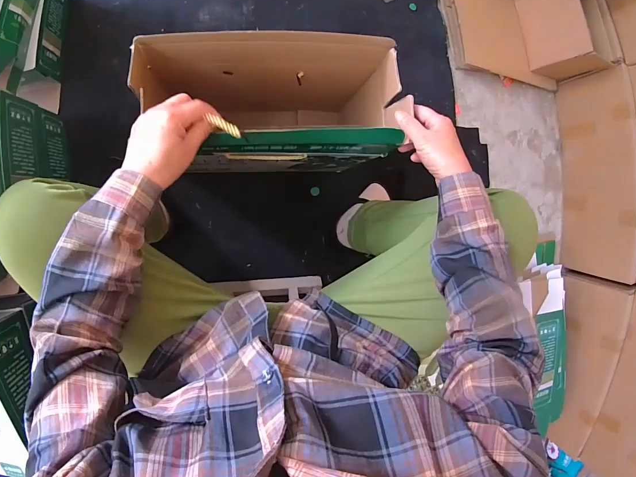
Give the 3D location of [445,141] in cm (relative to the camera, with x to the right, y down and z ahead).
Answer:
(15.4, -11.0, 38.4)

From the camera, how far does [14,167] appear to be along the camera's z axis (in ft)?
1.37

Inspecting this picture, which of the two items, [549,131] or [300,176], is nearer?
[300,176]

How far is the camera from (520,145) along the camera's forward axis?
0.87 meters

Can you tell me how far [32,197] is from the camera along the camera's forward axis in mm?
280

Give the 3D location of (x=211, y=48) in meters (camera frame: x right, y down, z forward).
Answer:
(-0.136, -0.257, 0.409)

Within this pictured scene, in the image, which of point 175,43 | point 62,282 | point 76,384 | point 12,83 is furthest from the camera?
point 12,83

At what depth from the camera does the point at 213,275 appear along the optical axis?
744mm

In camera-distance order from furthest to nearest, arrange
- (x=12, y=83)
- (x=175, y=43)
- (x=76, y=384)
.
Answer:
(x=12, y=83) → (x=175, y=43) → (x=76, y=384)

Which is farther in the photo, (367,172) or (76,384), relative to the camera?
(367,172)

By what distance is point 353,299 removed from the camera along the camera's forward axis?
463 millimetres

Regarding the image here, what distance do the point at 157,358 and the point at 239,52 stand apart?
1.374ft

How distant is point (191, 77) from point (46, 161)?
1.187 ft

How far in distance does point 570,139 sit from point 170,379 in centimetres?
117.1

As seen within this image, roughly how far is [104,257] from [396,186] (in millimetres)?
648

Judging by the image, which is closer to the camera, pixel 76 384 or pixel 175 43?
pixel 76 384

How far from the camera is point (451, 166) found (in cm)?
38.2

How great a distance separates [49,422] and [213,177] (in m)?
0.60

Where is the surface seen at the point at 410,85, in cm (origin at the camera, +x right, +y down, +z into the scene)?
(24.4, -37.3, 80.1)

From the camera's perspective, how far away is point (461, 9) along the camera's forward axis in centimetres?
72.1

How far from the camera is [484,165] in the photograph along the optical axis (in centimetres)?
84.8

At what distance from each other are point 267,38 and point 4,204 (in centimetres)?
39.7

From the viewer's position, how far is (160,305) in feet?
1.28
